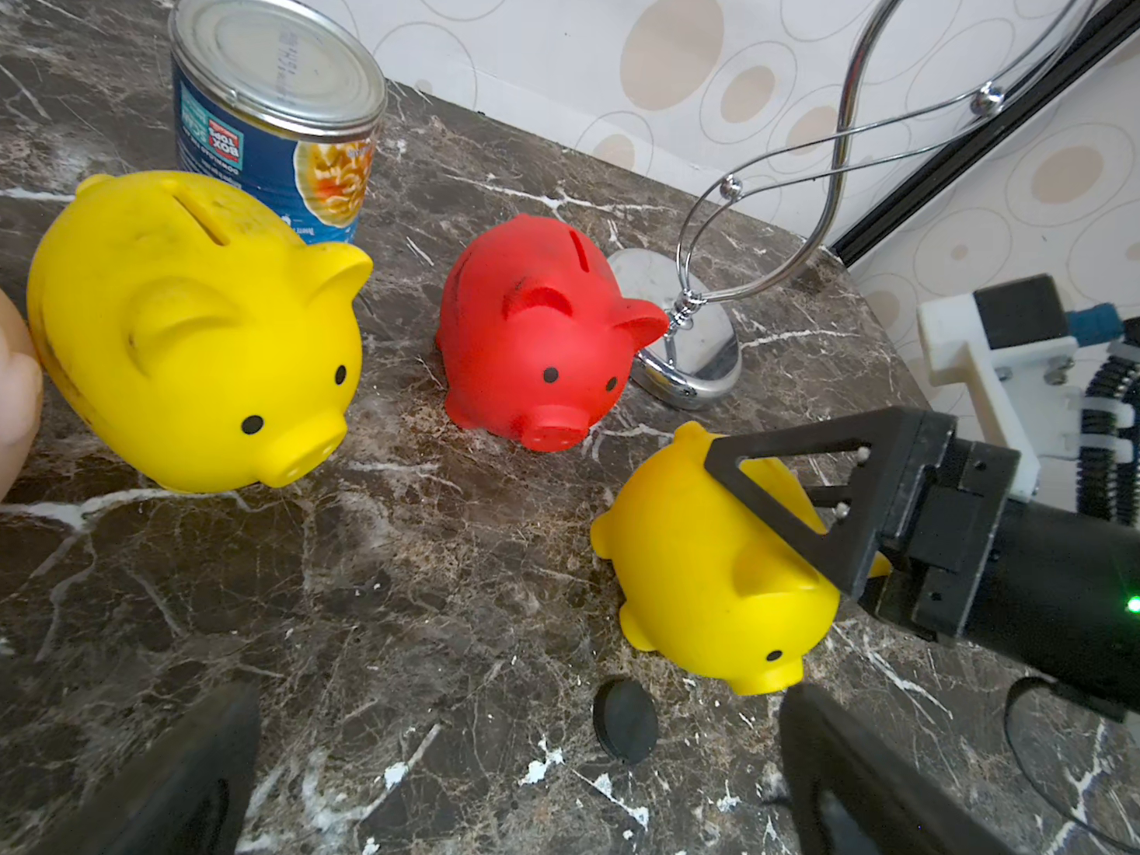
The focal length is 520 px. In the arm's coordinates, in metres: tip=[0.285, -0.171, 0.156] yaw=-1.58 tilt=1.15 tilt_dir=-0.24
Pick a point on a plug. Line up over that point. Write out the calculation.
Plug: at (624, 720)
Going straight down, the gripper lands at: (343, 771)
Error right in the picture ≈ 0.130 m
Error up in the picture ≈ 0.023 m
Picture right, in the arm's axes = (cos(yaw), sin(yaw)) = (cos(-1.58), sin(-1.58)) = (-0.009, -1.000)
Picture up, in the arm's axes = (-sin(yaw), cos(yaw)) = (1.000, -0.009)
Move = error right × picture right + error up × picture up = 0.130 × (-0.009, -1.000) + 0.023 × (1.000, -0.009) = (0.022, -0.130) m
Goal = tip + move = (0.285, -0.171) + (0.022, -0.130) = (0.307, -0.301) m
Distance to move = √(0.022² + (-0.130)²) = 0.132 m
Lined up to begin with (within 0.02 m)? 0.132 ≥ 0.02, so no
